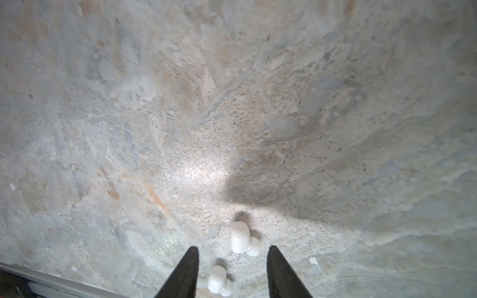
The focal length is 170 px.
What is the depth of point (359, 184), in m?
0.10
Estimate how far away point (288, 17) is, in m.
0.08
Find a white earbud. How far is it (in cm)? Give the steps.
Pixel: (247, 244)
Opposite edges: (244, 222), (246, 253)
Size in pixels = √((246 − 244)² + (253 − 222)²) = 31 px
Actual size ≈ 2.2 cm
Distance = focal length × actual size ÷ size in pixels = 170 × 2.2 ÷ 31 = 12.1 cm
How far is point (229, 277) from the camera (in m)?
0.15
